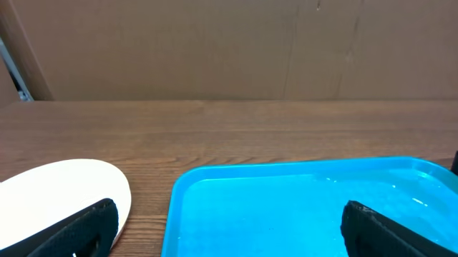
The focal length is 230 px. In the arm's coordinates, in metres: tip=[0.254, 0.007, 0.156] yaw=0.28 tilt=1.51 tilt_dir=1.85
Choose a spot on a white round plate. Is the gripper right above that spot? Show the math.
White round plate: at (57, 189)
Where the gripper would land: below the image
Offset right in the image ≈ -0.234 m
Offset up in the image ≈ 0.165 m
Image right, in the arm's axes = (cos(yaw), sin(yaw)) = (cos(0.28), sin(0.28)) = (0.961, 0.276)
Image up, in the arm's axes = (-sin(yaw), cos(yaw)) = (-0.276, 0.961)
Move = offset right × image right + offset up × image up = -0.234 × (0.961, 0.276) + 0.165 × (-0.276, 0.961) = (-0.270, 0.094) m
New position = tip + move = (0.254, 0.007) + (-0.270, 0.094) = (-0.016, 0.101) m
Length of the move = √((-0.270)² + 0.094²) = 0.286 m
Lined up (within 0.02 m)? 0.286 ≥ 0.02, so no
